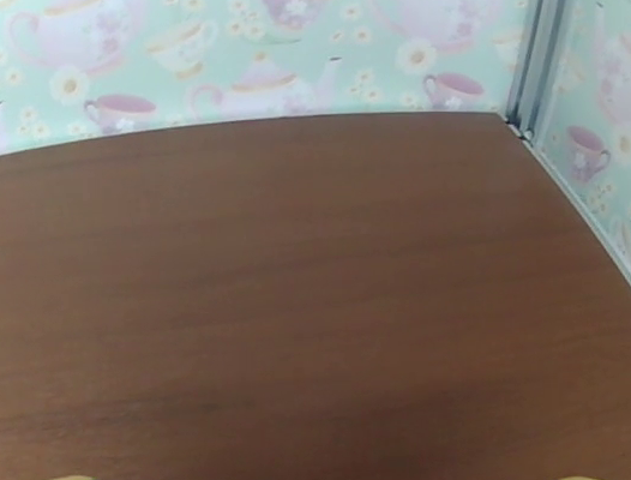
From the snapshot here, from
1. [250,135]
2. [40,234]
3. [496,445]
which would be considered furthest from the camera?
[250,135]

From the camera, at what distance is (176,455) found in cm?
20.5

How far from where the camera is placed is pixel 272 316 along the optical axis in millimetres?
267

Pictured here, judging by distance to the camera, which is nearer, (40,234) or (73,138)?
(40,234)

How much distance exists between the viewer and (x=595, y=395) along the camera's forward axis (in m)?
0.23

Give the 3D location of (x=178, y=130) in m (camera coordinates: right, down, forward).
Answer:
(-0.116, -0.092, 0.407)

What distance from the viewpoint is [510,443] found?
21.2cm

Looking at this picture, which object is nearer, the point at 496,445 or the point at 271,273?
the point at 496,445

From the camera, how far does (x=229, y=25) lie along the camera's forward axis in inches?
15.79

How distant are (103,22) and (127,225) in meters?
0.19

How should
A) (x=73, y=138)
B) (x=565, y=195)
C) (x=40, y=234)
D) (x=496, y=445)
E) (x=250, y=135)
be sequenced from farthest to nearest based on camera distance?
(x=73, y=138) > (x=250, y=135) > (x=565, y=195) > (x=40, y=234) > (x=496, y=445)

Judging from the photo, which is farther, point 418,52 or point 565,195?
point 418,52

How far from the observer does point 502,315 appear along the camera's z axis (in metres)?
0.27

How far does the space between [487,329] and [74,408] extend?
0.723ft

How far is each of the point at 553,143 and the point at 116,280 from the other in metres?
0.42

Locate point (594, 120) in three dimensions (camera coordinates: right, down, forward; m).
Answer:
(0.253, -0.111, 0.401)

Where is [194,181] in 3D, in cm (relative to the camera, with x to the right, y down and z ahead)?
(-8.6, -4.1, 35.4)

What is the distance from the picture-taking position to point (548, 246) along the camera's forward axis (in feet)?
1.03

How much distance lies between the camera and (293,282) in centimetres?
28.6

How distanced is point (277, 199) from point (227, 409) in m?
0.16

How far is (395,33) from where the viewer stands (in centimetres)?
43.1

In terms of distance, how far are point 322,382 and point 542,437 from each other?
0.370ft

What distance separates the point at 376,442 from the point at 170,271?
152mm
